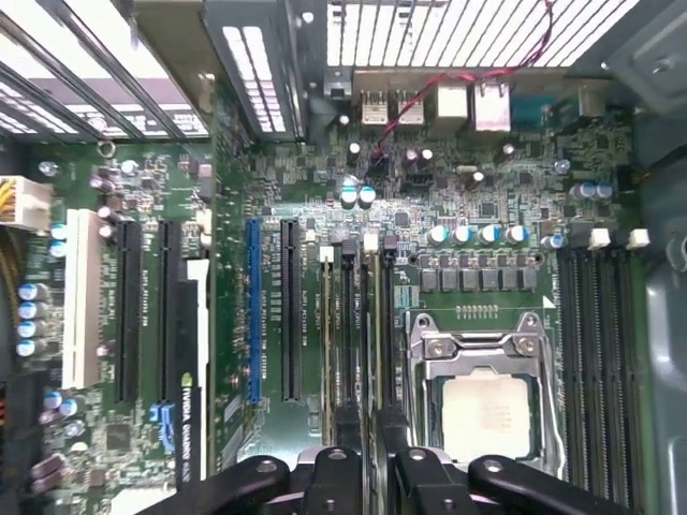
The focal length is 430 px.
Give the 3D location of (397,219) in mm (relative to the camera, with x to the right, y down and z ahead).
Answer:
(28, -23, 222)

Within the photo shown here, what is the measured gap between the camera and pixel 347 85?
200mm

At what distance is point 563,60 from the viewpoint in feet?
0.61

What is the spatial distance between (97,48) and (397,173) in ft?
0.46

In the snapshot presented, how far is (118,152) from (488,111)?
0.618ft

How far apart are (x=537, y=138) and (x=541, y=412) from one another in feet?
0.47

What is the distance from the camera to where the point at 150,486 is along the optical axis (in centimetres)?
20.8

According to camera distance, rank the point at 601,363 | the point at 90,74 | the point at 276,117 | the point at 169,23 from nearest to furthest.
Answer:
the point at 169,23, the point at 90,74, the point at 276,117, the point at 601,363

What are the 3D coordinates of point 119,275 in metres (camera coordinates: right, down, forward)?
(-0.112, 0.006, 0.211)

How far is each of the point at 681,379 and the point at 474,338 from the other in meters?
0.10

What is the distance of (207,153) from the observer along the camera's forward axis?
22.3 cm

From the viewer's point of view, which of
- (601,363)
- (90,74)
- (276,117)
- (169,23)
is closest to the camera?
(169,23)

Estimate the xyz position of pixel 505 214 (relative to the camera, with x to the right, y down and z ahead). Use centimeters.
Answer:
(8.6, -2.6, 22.4)

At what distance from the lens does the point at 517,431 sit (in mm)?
209

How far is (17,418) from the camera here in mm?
191

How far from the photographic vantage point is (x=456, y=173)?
0.738ft

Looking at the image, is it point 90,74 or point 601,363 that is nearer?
point 90,74

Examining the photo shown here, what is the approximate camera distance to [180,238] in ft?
0.71

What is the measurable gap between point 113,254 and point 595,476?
0.27 metres

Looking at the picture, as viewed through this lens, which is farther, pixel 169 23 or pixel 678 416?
pixel 678 416

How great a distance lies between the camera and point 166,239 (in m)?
0.21

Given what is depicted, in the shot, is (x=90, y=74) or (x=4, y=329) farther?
(x=4, y=329)

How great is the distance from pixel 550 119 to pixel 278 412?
0.21 m
